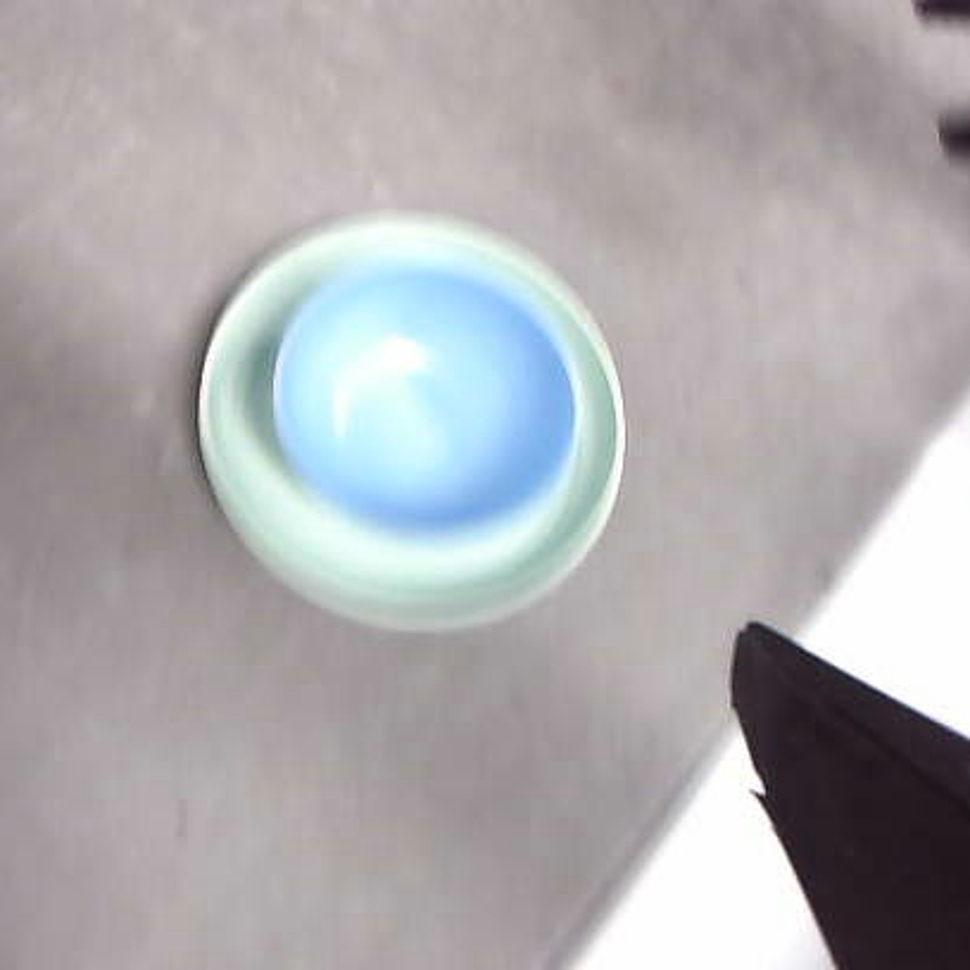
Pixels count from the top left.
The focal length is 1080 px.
the blue bowl camera distance ... 528 mm
width (the blue bowl) ... 137 mm
the green plate distance from viewpoint ... 489 mm
the green plate at <393, 578> to the blue bowl at <424, 393> dist ... 95 mm
